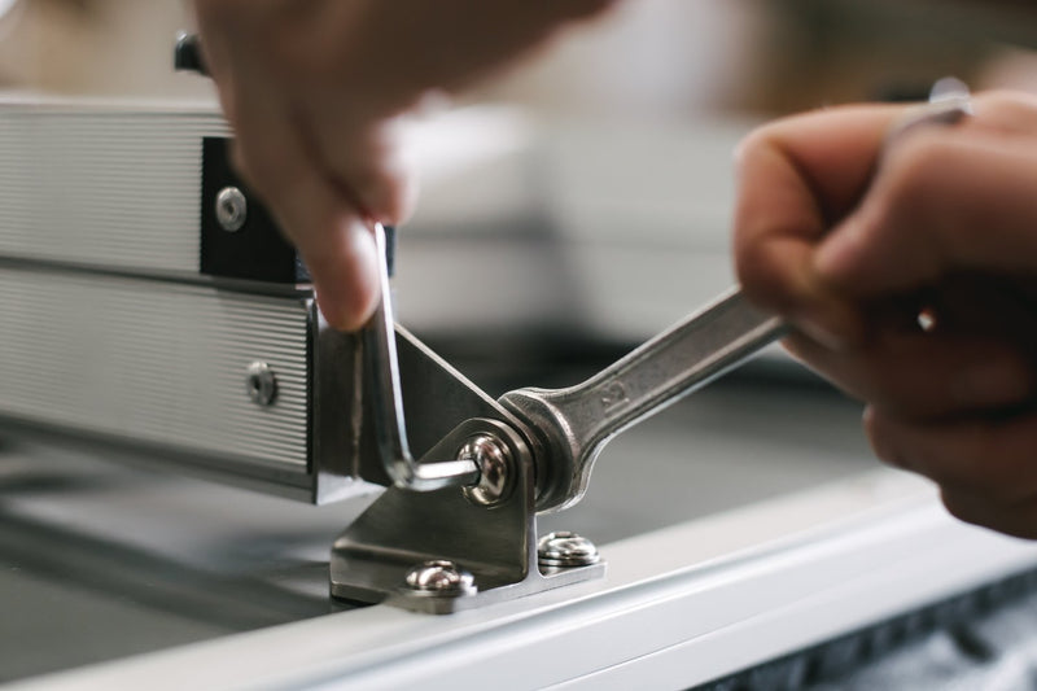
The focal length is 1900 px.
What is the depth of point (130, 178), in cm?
42.5
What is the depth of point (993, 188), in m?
0.254
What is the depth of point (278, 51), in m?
0.263
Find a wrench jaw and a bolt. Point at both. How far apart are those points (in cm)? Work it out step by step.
Wrench jaw: pixel (552, 449), depth ≈ 37.0 cm
Bolt: pixel (441, 580), depth ≈ 35.7 cm
Offset across the image ≈ 3.2 cm
Depth offset = 37.0 - 35.7 = 1.3 cm
Straight-line distance = √(offset across the image² + depth offset²) = √(3.2² + 1.3²) = 3.5 cm
